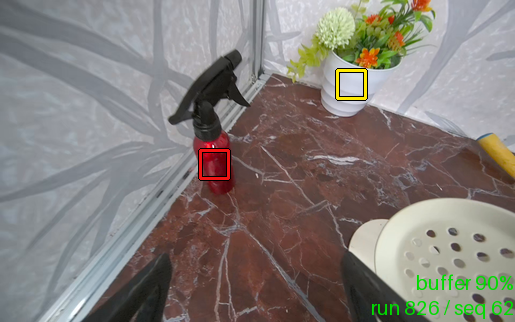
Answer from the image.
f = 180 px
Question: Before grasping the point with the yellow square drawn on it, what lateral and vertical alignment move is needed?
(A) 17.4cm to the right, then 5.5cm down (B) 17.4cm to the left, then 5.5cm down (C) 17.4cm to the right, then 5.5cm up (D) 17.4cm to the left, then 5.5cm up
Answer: (C) 17.4cm to the right, then 5.5cm up

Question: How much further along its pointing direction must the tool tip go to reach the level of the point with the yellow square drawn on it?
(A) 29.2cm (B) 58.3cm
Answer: (A) 29.2cm

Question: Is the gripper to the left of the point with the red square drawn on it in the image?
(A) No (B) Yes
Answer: (A) No

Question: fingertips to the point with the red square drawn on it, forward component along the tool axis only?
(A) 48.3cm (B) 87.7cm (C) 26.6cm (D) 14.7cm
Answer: (D) 14.7cm

